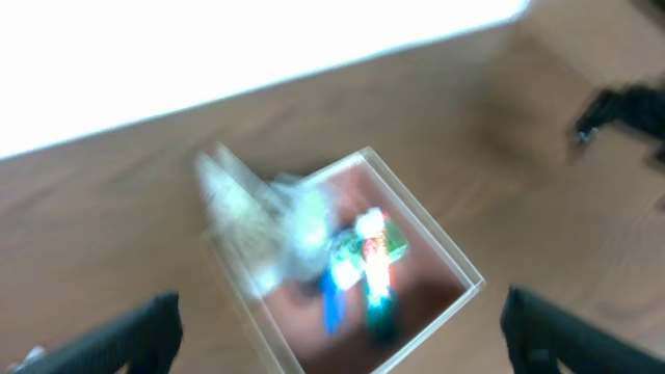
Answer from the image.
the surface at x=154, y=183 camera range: 444 millimetres.
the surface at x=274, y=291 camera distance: 388 millimetres.
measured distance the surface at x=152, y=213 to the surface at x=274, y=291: 185 millimetres.
